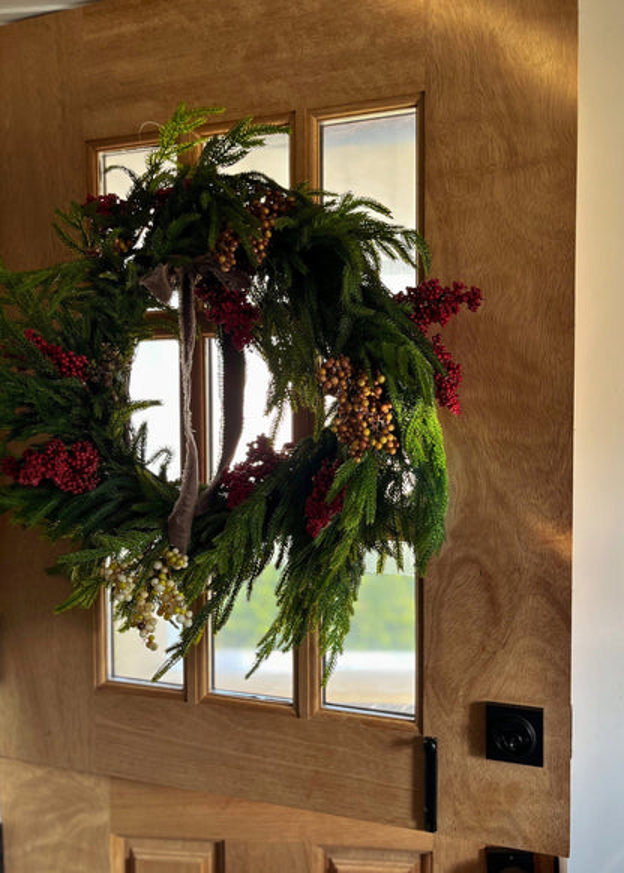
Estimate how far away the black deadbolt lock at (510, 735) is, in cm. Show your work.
Edges: (515, 704), (515, 764)
True span ≈ 7.9 cm
Apparent span = 764 − 704 = 60 px
Focal length ≈ 790 px
Depth = focal length × true span / apparent span = 790 × 7.9 / 60 = 104.0 cm
